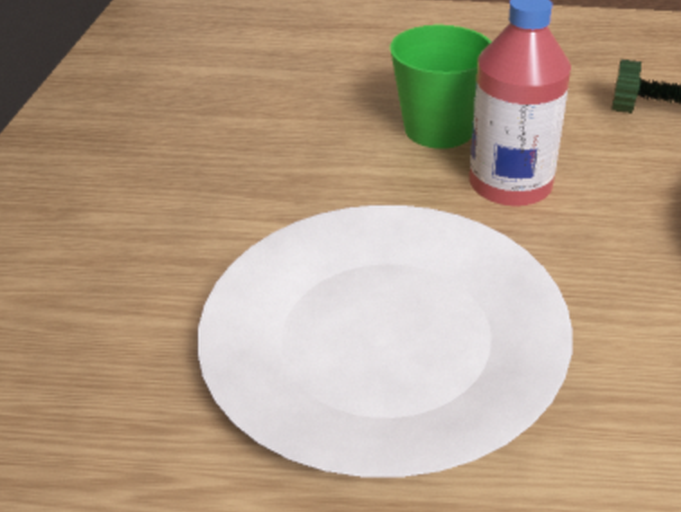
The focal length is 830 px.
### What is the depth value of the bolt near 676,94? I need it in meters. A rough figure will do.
0.72 m

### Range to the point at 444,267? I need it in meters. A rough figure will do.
0.59 m

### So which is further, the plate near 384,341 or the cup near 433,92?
The cup

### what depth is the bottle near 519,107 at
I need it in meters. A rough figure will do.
0.59 m

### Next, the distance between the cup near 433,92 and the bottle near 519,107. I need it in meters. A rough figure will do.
0.10 m

